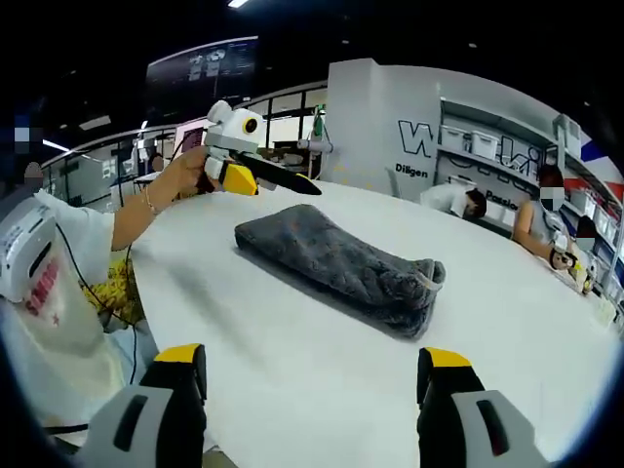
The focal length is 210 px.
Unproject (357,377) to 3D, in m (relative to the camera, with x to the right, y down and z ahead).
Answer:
(0.043, 0.122, 0.167)

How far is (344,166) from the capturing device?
2800mm

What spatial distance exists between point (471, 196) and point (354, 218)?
1.354 meters

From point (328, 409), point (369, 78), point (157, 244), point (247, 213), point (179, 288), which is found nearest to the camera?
point (328, 409)

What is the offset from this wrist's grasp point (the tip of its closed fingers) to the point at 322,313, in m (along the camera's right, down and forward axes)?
(0.000, 0.022, 0.121)

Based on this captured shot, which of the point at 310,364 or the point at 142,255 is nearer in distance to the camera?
the point at 310,364

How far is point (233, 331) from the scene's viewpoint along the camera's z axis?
20.7 centimetres

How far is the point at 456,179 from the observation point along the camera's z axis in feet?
5.563

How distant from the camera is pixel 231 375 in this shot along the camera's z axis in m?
0.157

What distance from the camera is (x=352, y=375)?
0.556ft

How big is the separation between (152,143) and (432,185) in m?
7.175

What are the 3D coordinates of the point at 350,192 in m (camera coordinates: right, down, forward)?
(0.197, -0.307, 1.032)

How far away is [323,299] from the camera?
272 mm

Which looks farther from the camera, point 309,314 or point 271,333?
point 309,314

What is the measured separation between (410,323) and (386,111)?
2.980m

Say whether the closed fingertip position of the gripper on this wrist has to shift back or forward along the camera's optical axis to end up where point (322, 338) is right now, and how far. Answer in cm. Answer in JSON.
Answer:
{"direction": "forward", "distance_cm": 8.3}

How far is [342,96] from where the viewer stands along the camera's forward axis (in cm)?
235.6

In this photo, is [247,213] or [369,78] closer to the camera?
[247,213]

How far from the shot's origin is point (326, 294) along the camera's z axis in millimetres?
282

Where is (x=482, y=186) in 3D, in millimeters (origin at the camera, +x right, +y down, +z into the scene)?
(2103, -803, 1814)

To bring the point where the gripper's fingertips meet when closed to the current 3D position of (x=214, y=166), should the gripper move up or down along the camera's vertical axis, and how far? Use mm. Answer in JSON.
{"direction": "up", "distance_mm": 146}

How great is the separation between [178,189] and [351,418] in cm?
37.3

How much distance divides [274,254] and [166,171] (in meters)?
0.233

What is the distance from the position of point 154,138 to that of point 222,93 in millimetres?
6360

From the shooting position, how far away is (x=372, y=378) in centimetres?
16.5

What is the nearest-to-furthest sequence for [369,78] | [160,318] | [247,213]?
[160,318], [247,213], [369,78]

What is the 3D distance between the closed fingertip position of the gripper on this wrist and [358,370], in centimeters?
8.5
